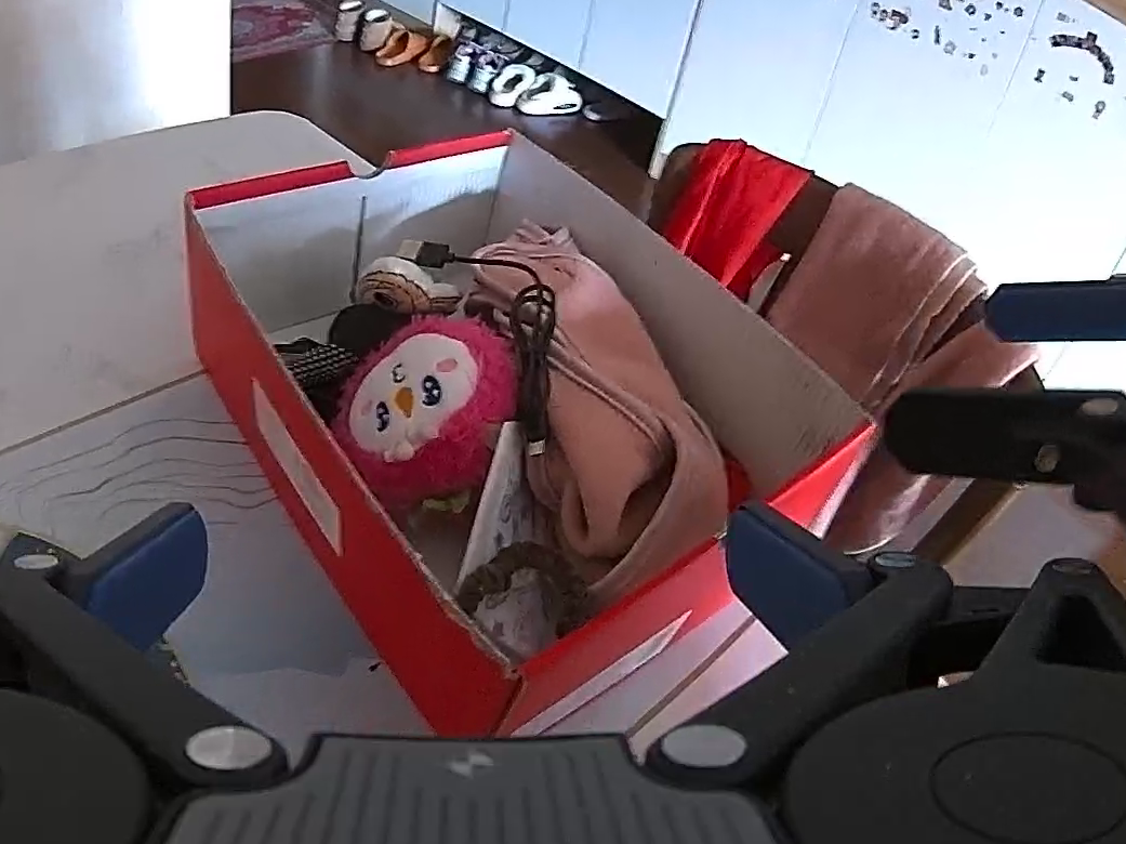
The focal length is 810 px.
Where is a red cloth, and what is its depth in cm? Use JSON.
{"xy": [737, 193], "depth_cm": 70.2}
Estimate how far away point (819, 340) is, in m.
0.68
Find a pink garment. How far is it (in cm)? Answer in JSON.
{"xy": [628, 472], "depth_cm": 33.4}
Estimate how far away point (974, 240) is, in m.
1.60
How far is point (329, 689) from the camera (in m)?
0.31
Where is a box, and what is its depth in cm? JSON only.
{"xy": [280, 247], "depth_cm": 43.2}
